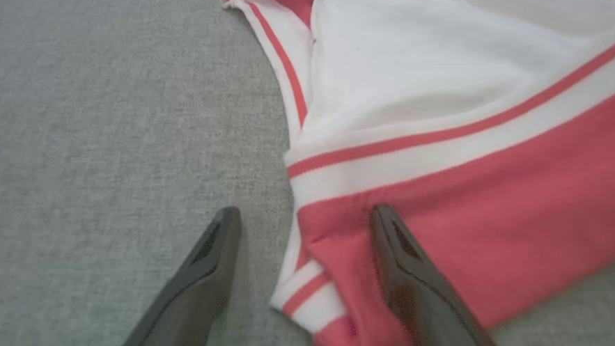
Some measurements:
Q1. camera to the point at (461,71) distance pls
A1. 12.0cm

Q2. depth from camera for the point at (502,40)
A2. 12.6cm

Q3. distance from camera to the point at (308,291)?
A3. 8.8cm

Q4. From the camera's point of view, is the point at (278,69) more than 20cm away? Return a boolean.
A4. false

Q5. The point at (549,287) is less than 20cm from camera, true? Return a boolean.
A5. true

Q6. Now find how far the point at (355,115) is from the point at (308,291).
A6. 5.7cm

